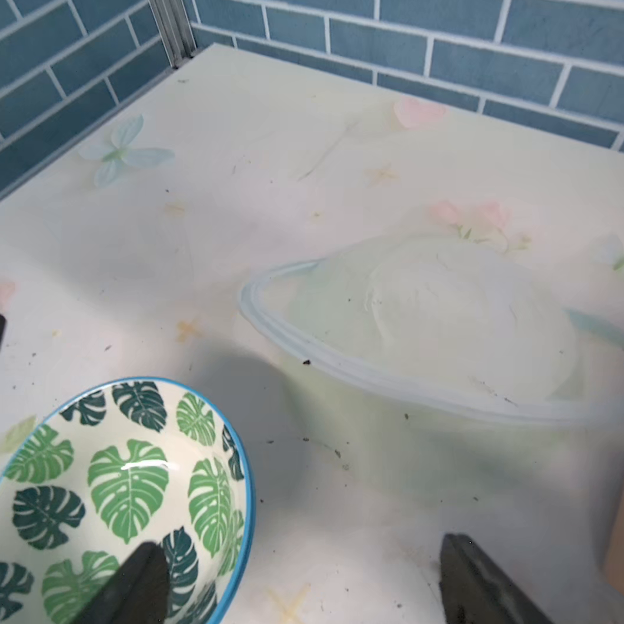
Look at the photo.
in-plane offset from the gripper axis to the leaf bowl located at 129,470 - 9.3 centimetres to the left, 7.9 centimetres down
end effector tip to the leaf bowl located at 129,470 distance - 16.0 centimetres
